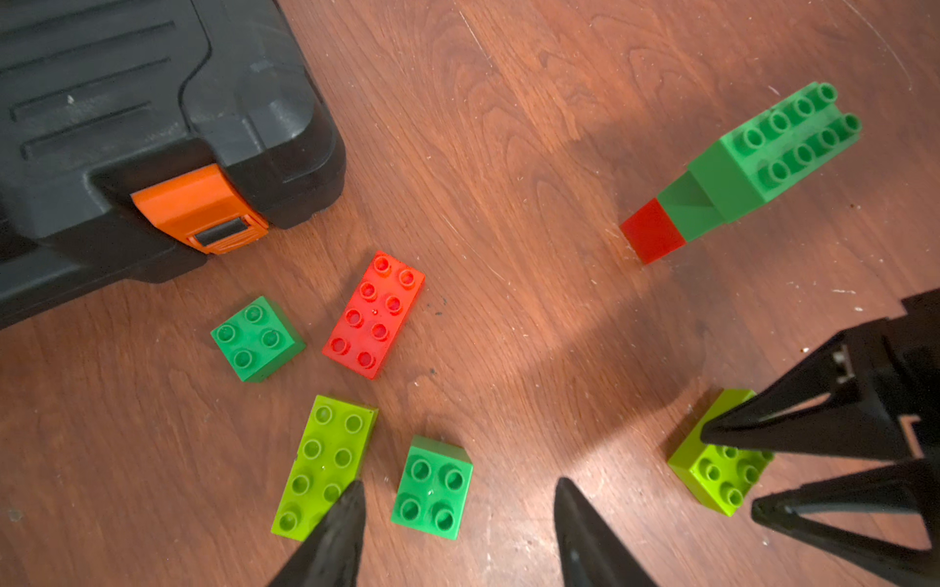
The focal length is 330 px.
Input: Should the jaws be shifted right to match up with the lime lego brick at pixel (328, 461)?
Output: no
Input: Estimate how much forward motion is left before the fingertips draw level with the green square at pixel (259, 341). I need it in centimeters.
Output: 8.9
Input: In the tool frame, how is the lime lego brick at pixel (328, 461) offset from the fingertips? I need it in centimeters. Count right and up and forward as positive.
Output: [-7.0, -5.7, 5.5]
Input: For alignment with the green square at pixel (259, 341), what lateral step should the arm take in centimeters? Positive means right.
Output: -11.1
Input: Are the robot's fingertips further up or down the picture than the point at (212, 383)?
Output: down
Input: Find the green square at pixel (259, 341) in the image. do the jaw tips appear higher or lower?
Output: lower
